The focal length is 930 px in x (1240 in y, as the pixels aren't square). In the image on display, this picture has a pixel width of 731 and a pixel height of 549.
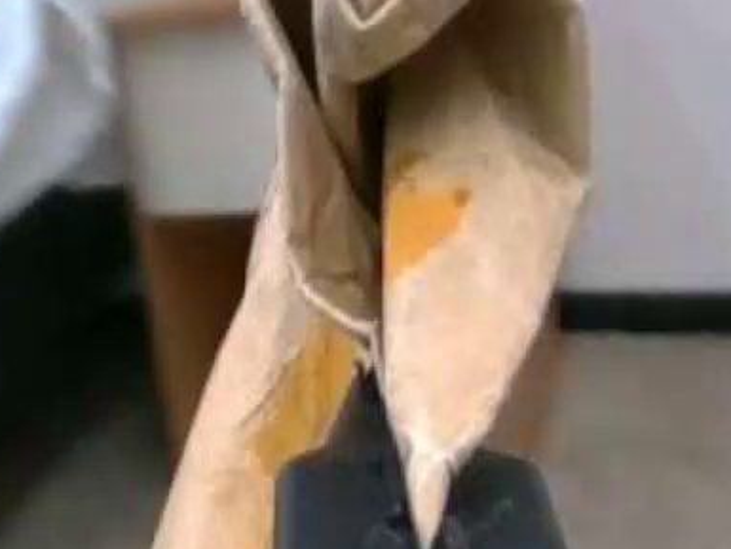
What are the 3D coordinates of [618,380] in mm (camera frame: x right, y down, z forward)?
(317, 103, 1186)

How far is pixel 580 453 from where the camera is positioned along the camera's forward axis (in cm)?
107.9

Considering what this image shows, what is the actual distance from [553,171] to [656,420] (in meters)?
1.029

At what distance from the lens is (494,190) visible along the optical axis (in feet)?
0.437

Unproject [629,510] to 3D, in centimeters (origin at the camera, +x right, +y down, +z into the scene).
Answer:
(27.9, 18.9, 98.3)

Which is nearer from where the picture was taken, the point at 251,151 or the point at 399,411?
the point at 399,411

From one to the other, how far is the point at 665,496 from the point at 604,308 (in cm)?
31.3

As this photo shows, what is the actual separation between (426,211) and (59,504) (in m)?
1.111

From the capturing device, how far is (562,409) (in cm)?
115.7

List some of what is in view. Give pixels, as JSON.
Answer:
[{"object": "tan crumpled paper bag", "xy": [382, 187]}]

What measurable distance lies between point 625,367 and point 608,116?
0.782 ft

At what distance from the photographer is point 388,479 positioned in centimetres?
11.5

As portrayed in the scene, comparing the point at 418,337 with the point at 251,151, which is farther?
the point at 251,151

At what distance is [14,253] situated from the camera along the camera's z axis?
0.946 m

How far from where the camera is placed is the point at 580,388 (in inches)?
46.88

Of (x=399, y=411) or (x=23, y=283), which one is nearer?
(x=399, y=411)

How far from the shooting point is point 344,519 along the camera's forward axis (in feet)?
0.356

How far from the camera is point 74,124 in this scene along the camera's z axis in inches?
34.76
